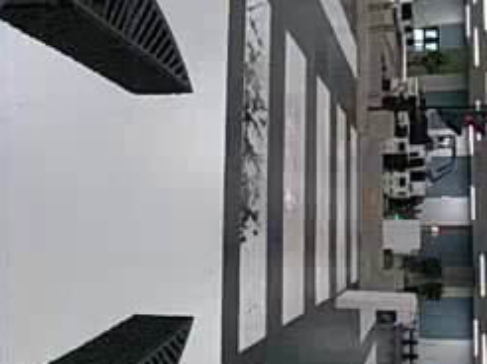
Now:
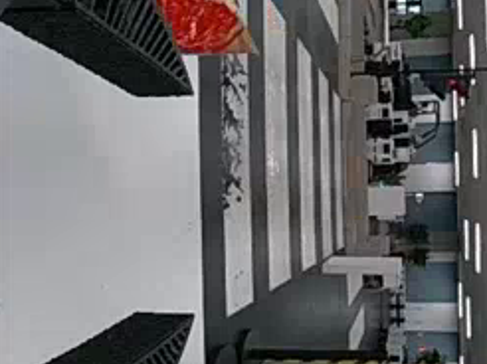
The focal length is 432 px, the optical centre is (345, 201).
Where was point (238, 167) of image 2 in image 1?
[256, 200]
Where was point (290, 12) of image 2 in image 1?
[309, 48]
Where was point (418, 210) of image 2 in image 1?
[433, 244]
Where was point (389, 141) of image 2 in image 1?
[404, 174]
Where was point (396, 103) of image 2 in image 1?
[413, 137]
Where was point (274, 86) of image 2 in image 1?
[293, 122]
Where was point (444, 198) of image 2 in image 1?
[460, 233]
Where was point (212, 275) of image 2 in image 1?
[226, 310]
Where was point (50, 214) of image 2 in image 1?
[80, 272]
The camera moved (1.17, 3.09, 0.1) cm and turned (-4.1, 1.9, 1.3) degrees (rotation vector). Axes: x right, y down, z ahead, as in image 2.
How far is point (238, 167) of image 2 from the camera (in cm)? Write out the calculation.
In image 1: (256, 200)
Lens distortion: small
Corrected for the turn = (256, 200) rotated by (4.1, -1.9, -1.3) degrees = (240, 171)
Disparity in y = 171 - 167 = 4 px, too small to triangulate
Estimated depth ~ 267.0 cm
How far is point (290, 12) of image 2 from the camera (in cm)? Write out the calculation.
In image 1: (309, 48)
Lens distortion: small
Corrected for the turn = (309, 48) rotated by (4.1, -1.9, -1.3) degrees = (289, 13)
Disparity in x = 289 - 290 = -1 px, too small to triangulate
Estimated depth ~ 386.5 cm
